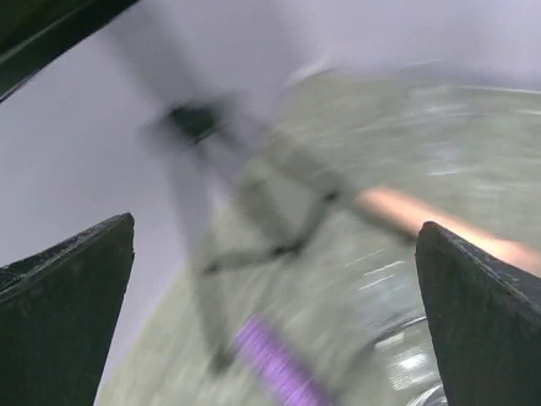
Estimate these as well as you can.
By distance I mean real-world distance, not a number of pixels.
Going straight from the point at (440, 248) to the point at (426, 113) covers 653 millimeters.
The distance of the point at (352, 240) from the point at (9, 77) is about 463 millimeters.
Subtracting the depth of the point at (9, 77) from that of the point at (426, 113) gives 436 millimeters.
